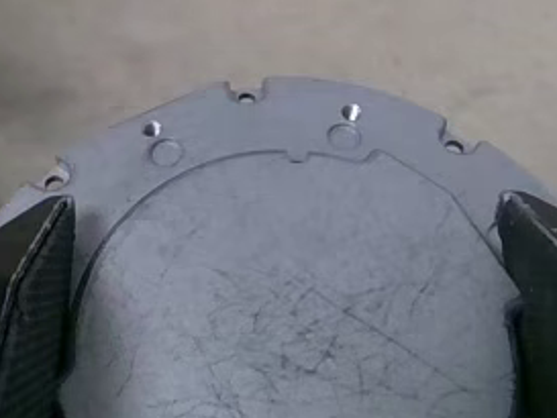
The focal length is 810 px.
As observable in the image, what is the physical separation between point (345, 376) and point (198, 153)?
0.036 metres

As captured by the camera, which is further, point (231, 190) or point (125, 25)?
point (125, 25)

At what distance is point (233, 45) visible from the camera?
0.554 ft

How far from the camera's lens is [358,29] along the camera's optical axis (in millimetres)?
171

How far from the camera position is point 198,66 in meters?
0.166

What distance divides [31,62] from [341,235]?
94mm

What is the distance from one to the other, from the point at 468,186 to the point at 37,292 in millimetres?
58

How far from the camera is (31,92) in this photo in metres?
0.162

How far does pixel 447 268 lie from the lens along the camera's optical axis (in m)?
0.102

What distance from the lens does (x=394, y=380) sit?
94 mm

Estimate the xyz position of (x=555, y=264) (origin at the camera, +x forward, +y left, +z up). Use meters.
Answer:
(0.093, -0.030, -0.006)

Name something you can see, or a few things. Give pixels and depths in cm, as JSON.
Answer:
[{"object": "grey lid", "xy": [288, 372], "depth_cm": 9.4}]

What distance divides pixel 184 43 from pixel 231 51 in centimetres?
1.0

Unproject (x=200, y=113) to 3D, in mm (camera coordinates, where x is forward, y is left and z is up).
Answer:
(116, 11, 14)

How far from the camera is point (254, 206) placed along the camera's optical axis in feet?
0.345

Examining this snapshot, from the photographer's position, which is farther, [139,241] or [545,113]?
[545,113]

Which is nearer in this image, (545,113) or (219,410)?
(219,410)

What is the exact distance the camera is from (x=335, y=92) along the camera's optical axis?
0.389ft
